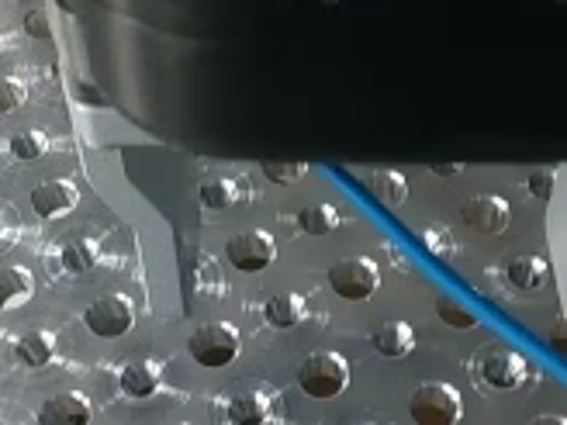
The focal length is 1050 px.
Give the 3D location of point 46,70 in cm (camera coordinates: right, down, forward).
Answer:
(-4.9, -2.9, 22.0)

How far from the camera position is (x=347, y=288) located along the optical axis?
198mm

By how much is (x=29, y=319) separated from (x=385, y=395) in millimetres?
66

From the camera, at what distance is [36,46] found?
22.3 cm

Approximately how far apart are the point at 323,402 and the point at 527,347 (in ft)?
0.12

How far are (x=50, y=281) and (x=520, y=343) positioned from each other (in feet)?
0.28

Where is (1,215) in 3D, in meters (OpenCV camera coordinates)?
(-0.054, 0.001, 0.203)

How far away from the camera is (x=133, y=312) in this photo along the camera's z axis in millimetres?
190

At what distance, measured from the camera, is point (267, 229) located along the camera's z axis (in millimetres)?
198

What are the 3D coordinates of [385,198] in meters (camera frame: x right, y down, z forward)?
(0.020, -0.003, 0.200)

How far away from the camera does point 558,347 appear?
0.19 meters

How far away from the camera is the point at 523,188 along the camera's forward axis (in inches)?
7.86

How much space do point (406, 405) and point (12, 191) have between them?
0.09 m

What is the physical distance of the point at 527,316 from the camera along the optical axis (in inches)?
7.33

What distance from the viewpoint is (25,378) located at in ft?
0.61

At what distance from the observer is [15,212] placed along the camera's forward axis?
203 millimetres

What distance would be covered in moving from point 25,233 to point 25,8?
0.06 meters

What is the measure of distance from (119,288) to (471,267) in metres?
0.07
